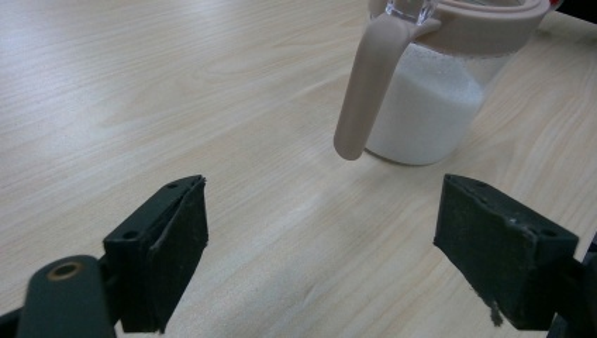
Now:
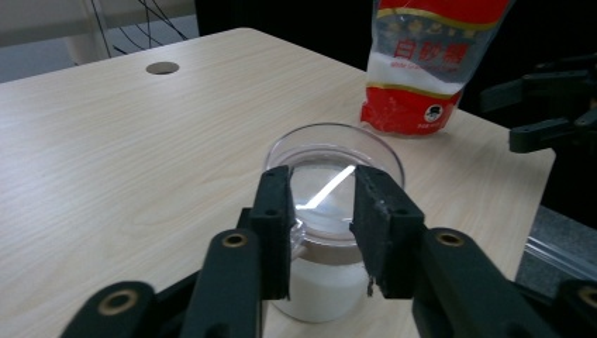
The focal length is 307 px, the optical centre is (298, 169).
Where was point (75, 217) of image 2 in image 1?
[148, 62]
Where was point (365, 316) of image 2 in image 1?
[462, 167]
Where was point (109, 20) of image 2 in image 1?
out of view
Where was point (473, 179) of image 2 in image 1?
[577, 70]
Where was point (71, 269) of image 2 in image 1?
[149, 100]
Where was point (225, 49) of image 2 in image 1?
out of view
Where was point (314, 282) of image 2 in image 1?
[428, 93]
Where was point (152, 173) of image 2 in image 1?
[221, 36]
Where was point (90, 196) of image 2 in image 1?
[161, 48]
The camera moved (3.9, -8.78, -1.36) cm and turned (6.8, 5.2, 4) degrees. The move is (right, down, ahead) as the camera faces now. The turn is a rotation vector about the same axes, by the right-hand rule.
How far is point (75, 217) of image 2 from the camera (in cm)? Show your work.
Same point in image 1: (148, 62)
Lens distortion: small
Without the rotation = (148, 62) rotated by (-6.8, -5.2, -4) degrees = (111, 109)
Disparity in y = 109 - 217 = -108 px
Pixels from centre = 109 - 169 = -60 px
Depth = (focal length * move down - pixels from centre * move ahead) / disparity = (307 * (-8.78) - (-60) * (-1.36)) / (-108) = (-2695.46 - 81.6) / (-108) = -2777.06 / (-108) = 25.7 cm
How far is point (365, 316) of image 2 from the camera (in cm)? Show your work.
Same point in image 1: (462, 167)
Lens distortion: small
Without the rotation = (462, 167) rotated by (-6.8, -5.2, -4) degrees = (429, 193)
Disparity in y = 193 - 316 = -123 px
Pixels from centre = 193 - 169 = 24 px
Depth = (focal length * move down - pixels from centre * move ahead) / disparity = (307 * (-8.78) - 24 * (-1.36)) / (-123) = (-2695.46 - (-32.64)) / (-123) = -2662.82 / (-123) = 21.6 cm
